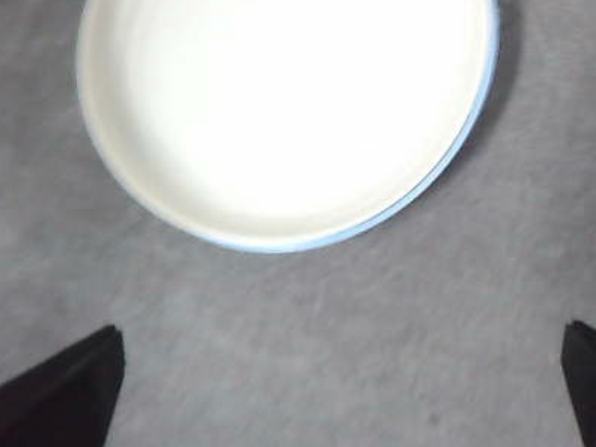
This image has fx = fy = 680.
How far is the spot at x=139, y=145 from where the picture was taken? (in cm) 35.6 cm
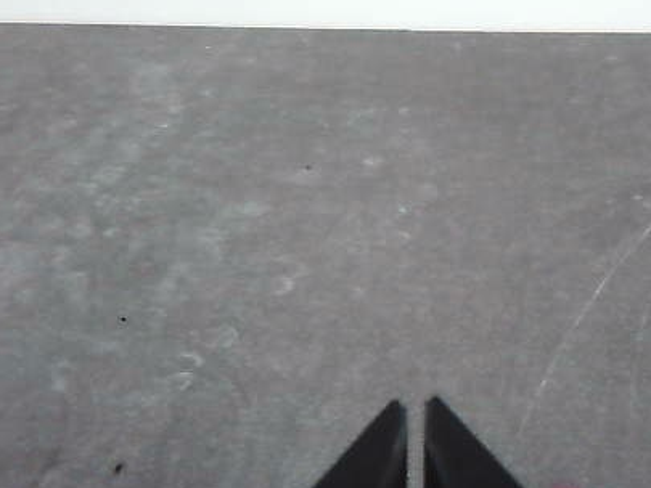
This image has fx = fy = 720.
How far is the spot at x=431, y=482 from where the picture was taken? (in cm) 10.4 cm
